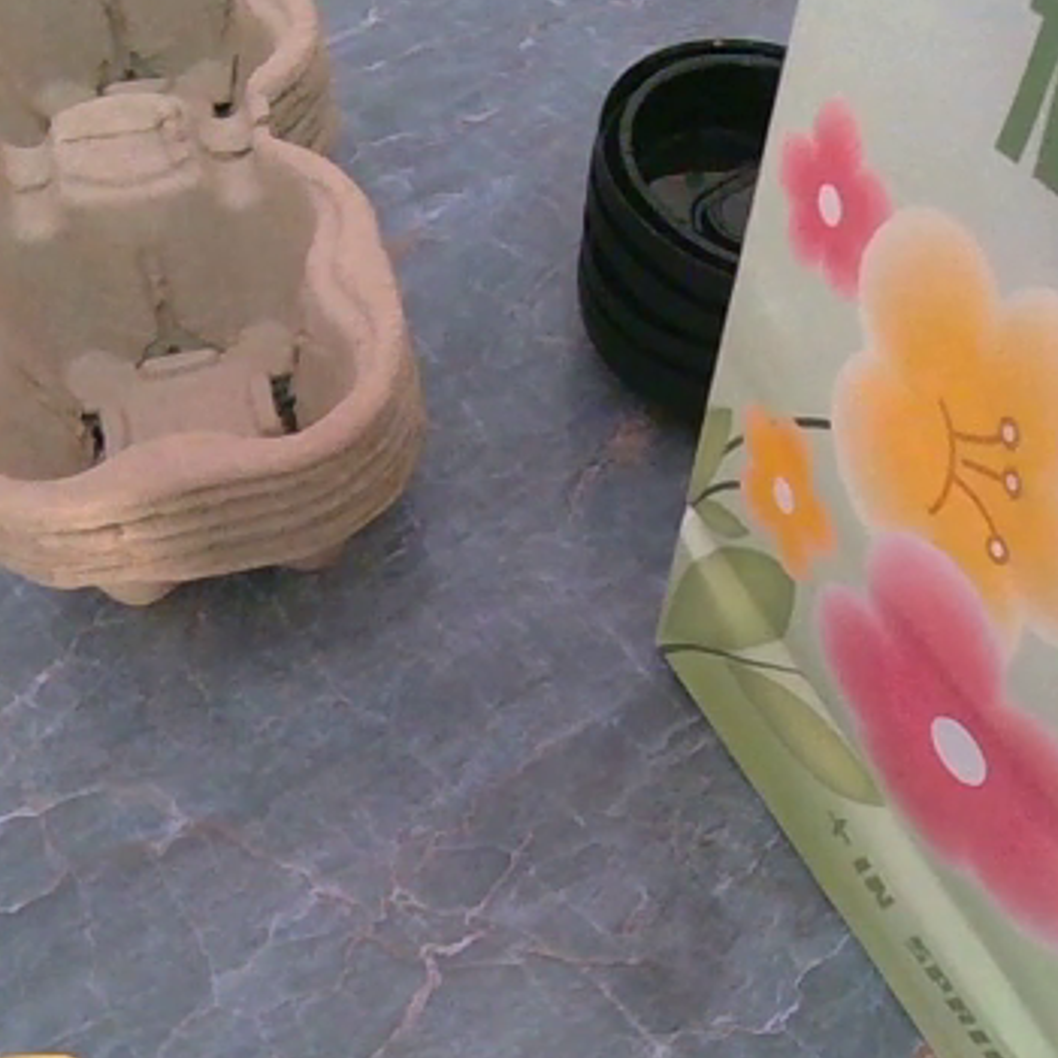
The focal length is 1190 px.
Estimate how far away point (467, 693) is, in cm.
29.1
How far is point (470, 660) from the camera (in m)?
0.295
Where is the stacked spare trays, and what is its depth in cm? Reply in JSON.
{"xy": [128, 340], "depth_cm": 29.3}
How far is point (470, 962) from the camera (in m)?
0.260
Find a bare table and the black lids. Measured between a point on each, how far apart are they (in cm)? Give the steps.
Bare table: at (237, 917), depth ≈ 26.2 cm
Black lids: at (672, 219), depth ≈ 27.7 cm
Gap across the image ≈ 18.7 cm
Depth gap = 27.7 − 26.2 = 1.5 cm
Straight-line distance = √(gap across the image² + depth gap²) = √(18.7² + 1.5²) = 18.8 cm
